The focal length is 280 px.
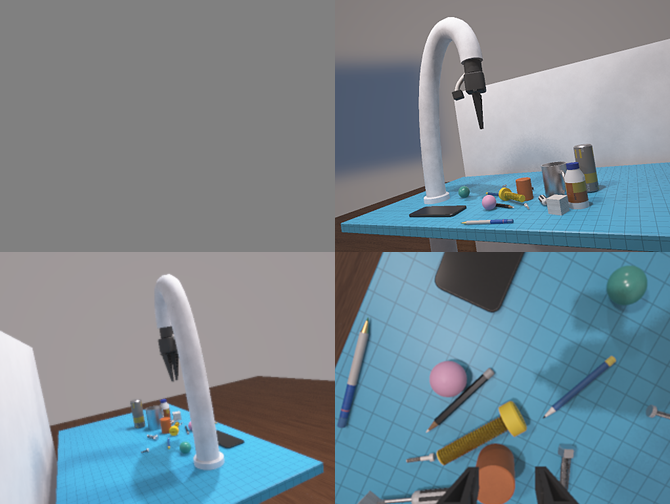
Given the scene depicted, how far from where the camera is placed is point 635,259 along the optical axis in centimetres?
30.3

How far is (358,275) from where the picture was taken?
110.9 cm

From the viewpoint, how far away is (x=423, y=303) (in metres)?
0.316

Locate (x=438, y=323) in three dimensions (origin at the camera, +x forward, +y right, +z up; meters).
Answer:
(0.319, -0.072, 0.061)

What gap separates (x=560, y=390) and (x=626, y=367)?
0.264 feet

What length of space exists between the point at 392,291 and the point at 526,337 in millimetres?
158

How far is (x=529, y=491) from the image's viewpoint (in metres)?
0.348

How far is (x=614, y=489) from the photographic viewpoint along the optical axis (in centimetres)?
34.5

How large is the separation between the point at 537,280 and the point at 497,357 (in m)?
0.097

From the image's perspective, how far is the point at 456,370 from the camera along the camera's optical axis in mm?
294

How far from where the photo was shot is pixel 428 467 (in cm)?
34.6

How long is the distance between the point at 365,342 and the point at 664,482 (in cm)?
39.6

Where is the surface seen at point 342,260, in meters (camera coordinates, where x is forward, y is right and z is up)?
(1.101, -0.622, 0.455)

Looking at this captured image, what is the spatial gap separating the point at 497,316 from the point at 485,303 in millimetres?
21

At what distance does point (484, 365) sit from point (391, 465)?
17.0 centimetres

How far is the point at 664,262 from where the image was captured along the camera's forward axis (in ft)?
0.995

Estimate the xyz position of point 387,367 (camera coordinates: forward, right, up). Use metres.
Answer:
(0.328, -0.134, 0.012)

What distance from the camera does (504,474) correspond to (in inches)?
11.07
